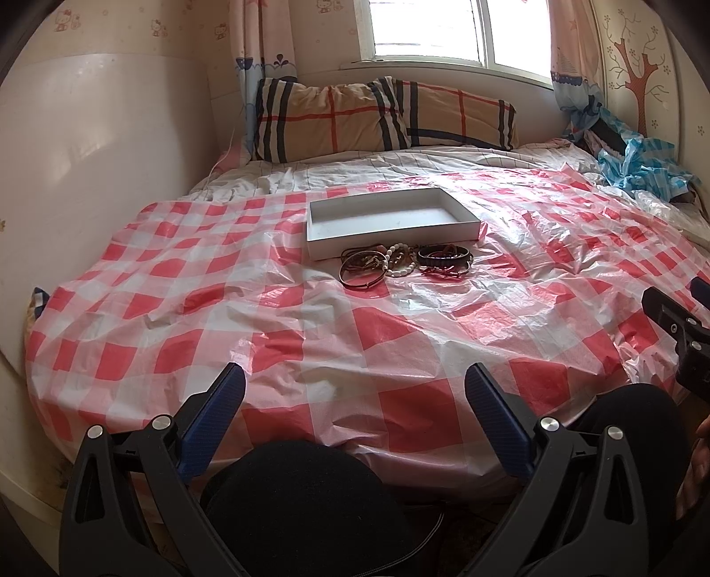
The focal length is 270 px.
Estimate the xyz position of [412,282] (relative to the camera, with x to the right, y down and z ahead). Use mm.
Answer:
(77, -8, 351)

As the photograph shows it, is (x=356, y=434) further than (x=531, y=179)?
No

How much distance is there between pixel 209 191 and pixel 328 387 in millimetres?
857

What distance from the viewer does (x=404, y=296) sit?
330mm

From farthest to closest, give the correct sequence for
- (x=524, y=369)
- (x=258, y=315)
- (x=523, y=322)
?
(x=258, y=315)
(x=523, y=322)
(x=524, y=369)

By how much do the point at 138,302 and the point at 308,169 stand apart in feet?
2.53

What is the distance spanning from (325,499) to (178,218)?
0.73 metres

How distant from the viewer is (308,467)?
0.501ft

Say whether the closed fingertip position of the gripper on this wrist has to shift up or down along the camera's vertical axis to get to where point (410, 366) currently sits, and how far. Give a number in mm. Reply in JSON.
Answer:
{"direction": "down", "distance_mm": 27}

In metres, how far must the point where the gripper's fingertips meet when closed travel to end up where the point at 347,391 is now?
0.09

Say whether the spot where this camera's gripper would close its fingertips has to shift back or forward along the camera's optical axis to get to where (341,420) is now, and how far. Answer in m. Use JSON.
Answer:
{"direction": "forward", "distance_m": 0.062}

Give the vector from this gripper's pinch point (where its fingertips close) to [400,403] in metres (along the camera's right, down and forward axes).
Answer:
(0.036, 0.052, 0.063)

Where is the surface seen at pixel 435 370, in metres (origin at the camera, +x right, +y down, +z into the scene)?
(0.064, 0.064, 0.201)

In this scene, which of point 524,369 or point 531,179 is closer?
point 524,369

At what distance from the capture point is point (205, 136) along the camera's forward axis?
101.2 centimetres

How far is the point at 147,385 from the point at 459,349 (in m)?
0.31

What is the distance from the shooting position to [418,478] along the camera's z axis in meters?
0.16

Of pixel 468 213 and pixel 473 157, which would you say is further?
pixel 473 157

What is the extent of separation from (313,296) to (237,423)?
0.18m

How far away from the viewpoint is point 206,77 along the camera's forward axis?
0.91 meters

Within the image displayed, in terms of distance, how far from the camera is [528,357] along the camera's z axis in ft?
0.65

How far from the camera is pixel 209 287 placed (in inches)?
13.74

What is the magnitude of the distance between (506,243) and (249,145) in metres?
1.05

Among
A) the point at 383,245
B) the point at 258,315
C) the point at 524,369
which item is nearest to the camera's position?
the point at 524,369

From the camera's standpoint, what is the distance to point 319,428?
0.19 m

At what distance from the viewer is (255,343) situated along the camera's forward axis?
0.26m

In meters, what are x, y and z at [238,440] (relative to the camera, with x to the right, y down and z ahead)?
(-0.093, 0.123, 0.185)
